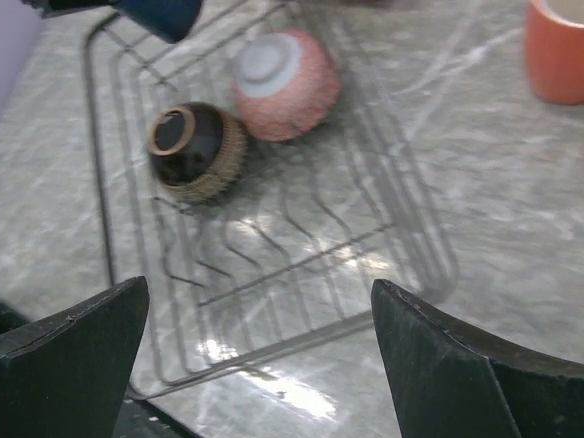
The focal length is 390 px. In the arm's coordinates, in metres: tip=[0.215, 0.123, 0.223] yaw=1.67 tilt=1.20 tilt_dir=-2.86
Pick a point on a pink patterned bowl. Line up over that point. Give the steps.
Pink patterned bowl: at (287, 85)
Where the gripper would land: (376, 324)
Error right in the image ≈ -0.052 m
Error up in the image ≈ 0.211 m
Image right, in the arm's axes = (cos(yaw), sin(yaw)) = (cos(1.67), sin(1.67)) = (-0.099, 0.995)
Image up, in the arm's axes = (-sin(yaw), cos(yaw)) = (-0.995, -0.099)
Move = error right * image right + error up * image up = -0.052 * (-0.099, 0.995) + 0.211 * (-0.995, -0.099) = (-0.205, -0.073) m
New position = tip + move = (0.215, 0.123) + (-0.205, -0.073) = (0.010, 0.050) m
Distance to move = sqrt((-0.205)^2 + (-0.073)^2) = 0.218 m
Lined up before the move (within 0.02 m)? 0.218 >= 0.02, so no
